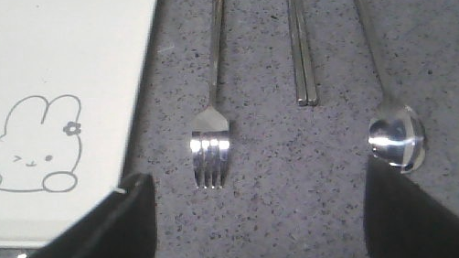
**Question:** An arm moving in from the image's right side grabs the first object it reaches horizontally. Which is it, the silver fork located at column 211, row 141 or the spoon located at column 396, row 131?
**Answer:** the spoon

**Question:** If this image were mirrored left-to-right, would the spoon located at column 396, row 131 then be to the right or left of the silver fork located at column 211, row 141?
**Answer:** left

